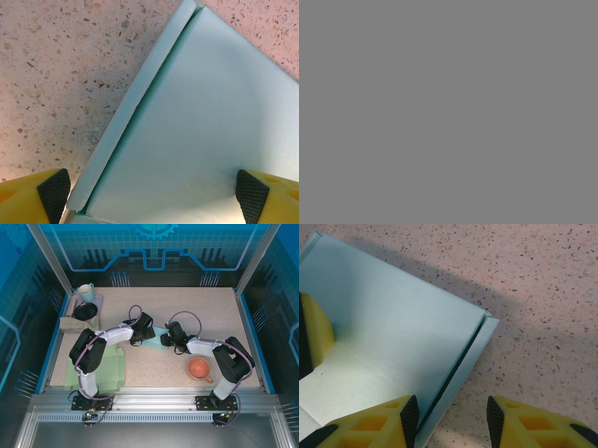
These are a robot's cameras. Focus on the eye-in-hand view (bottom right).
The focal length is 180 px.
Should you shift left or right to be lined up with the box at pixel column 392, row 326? Pretty sure it's left.
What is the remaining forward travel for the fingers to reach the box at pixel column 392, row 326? 3.4 cm more.
